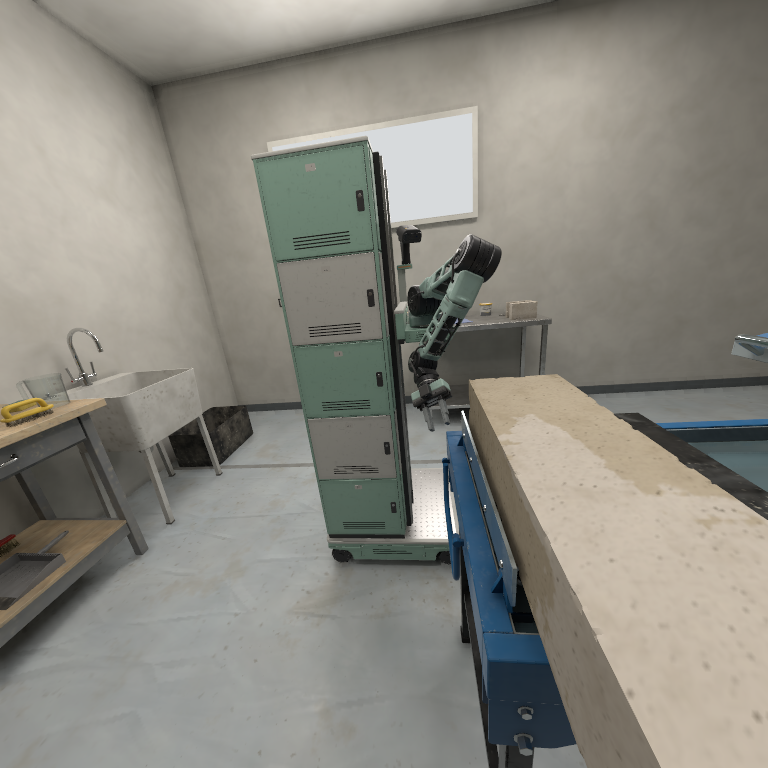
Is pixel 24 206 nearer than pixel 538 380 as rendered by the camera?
No

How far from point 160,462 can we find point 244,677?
6.547ft

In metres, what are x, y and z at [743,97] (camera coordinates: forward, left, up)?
(2.288, -2.690, 2.144)

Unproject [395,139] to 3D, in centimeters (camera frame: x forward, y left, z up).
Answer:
(257.1, -9.7, 205.6)

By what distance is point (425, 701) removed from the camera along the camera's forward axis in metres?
0.993

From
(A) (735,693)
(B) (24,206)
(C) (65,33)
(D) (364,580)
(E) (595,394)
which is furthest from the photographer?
(E) (595,394)

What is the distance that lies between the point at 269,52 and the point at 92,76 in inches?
49.91

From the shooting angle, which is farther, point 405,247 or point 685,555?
point 405,247

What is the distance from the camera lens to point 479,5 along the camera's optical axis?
2.197 metres

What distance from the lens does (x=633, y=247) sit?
8.777 feet

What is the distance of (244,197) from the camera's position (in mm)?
2870

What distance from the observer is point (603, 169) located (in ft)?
8.261

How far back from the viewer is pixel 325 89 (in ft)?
8.324

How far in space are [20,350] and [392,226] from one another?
2671mm

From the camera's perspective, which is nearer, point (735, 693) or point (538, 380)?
point (735, 693)

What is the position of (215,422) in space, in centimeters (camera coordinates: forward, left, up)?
(303.8, 167.4, -38.3)

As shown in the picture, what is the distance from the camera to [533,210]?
2663mm

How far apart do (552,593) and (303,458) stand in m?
2.396

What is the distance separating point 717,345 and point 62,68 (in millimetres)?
5536

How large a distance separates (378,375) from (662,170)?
3.135 meters

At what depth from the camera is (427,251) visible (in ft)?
9.376

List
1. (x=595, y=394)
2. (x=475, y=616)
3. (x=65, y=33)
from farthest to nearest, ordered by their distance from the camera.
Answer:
(x=595, y=394) > (x=65, y=33) > (x=475, y=616)

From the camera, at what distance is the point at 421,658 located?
3.627 feet
